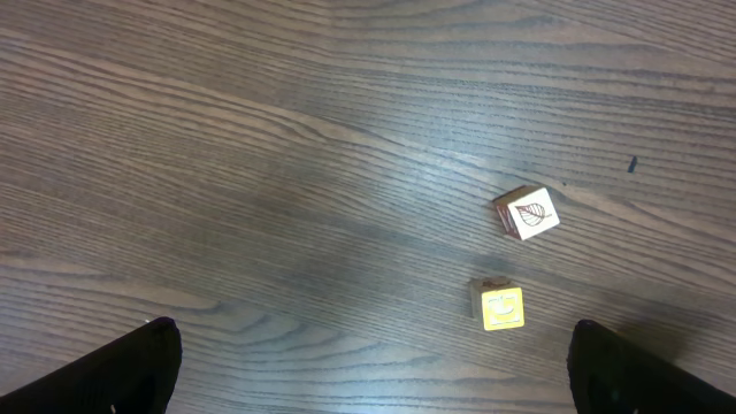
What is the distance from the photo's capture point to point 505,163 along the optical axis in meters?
0.29

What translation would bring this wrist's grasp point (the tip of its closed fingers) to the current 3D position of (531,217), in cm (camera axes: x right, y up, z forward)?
(11.8, 2.7, 17.3)

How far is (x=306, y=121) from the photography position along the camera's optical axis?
0.29 metres

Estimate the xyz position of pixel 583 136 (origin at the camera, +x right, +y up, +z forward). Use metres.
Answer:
(0.170, 0.057, 0.294)

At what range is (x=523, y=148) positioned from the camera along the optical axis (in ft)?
0.97

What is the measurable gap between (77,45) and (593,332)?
1.218 ft

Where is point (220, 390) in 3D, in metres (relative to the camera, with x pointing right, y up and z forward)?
(-0.124, -0.151, 0.307)

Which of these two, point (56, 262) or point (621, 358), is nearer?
point (621, 358)

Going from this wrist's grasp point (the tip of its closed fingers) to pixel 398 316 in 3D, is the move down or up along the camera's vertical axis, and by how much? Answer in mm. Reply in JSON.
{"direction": "down", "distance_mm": 55}

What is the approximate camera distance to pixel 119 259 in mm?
296

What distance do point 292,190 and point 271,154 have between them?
0.03 metres

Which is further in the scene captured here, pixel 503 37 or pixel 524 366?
pixel 524 366

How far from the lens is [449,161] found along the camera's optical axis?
0.29 m

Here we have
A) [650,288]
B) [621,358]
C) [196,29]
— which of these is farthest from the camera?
[650,288]

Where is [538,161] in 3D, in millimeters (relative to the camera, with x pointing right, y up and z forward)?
(134, 37, 295)

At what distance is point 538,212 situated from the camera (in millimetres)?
268

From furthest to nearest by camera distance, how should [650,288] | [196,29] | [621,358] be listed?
[650,288] > [196,29] > [621,358]

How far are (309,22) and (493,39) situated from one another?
5.60 inches

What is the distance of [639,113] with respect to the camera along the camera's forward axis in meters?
0.29

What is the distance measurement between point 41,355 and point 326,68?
1.074 ft

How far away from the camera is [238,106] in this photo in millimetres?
288

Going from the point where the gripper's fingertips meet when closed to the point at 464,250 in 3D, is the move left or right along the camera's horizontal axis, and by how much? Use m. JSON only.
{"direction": "right", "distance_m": 0.077}

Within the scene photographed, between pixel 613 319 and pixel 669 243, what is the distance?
77 millimetres

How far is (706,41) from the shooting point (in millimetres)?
289

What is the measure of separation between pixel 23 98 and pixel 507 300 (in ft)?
1.31

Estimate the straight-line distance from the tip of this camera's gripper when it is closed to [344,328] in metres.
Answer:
0.22

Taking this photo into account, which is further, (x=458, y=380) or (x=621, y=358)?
(x=458, y=380)
